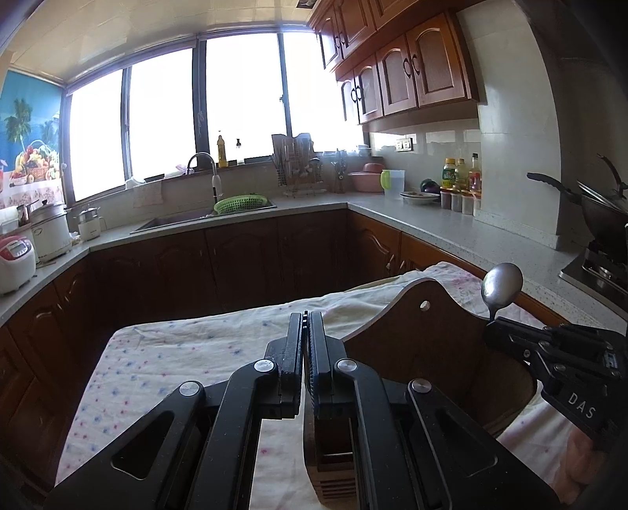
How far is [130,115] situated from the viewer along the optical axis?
1.32 m

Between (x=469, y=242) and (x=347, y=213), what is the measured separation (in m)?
0.71

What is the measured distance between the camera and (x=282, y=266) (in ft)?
4.01

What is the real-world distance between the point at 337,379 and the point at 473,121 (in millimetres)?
1287

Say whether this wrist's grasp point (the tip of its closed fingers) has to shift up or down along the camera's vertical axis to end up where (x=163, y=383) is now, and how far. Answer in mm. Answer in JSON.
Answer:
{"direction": "down", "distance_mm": 141}

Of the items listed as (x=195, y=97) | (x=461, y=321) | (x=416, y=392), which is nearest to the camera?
(x=416, y=392)

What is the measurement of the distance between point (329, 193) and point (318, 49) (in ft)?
4.04

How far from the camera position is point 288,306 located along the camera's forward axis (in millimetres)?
432

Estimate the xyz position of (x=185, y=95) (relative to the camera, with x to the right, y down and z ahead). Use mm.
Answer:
(-900, -1249, 1399)

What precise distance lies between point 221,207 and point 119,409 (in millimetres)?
1112

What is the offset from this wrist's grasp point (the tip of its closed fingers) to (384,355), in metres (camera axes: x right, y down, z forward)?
(0.049, 0.024, 0.001)

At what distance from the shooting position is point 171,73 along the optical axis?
1.29 m

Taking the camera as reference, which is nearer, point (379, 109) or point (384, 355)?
point (384, 355)

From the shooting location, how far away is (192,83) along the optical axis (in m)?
1.37

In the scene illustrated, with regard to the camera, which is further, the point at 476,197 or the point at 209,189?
the point at 209,189

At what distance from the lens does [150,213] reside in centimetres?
143.3

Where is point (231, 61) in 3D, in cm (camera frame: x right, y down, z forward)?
(-55.8, -154.2, 138.4)

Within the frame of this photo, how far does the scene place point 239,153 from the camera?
5.178ft

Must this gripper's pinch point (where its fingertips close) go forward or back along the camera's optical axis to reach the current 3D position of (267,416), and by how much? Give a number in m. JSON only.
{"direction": "back", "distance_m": 0.065}

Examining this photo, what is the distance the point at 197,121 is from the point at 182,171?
0.42 meters

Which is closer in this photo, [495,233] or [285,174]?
[495,233]

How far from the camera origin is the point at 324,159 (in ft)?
4.86

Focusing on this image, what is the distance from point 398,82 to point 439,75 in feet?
1.00

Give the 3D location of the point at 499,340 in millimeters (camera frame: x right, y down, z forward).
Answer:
(131, 55, 114)

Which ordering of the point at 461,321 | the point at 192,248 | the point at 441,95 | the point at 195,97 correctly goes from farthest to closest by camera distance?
the point at 195,97 → the point at 192,248 → the point at 441,95 → the point at 461,321

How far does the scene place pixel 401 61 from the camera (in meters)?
0.80

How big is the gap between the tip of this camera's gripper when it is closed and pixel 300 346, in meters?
0.04
